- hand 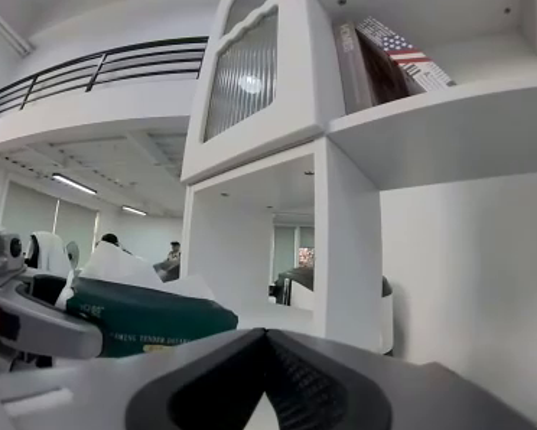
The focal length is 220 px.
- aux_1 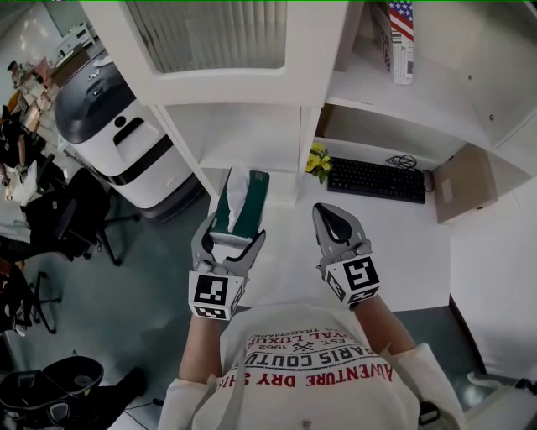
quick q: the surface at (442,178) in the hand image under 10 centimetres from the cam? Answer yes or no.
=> No.
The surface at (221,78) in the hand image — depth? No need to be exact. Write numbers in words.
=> Forty centimetres.
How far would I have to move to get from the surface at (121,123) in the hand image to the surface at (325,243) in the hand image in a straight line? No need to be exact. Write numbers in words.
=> Two hundred fifty-three centimetres.
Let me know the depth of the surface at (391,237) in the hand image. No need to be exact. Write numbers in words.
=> One hundred sixteen centimetres.
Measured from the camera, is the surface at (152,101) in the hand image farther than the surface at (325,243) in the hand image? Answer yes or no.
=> Yes.
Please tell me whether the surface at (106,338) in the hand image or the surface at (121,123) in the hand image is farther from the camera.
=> The surface at (121,123) in the hand image.
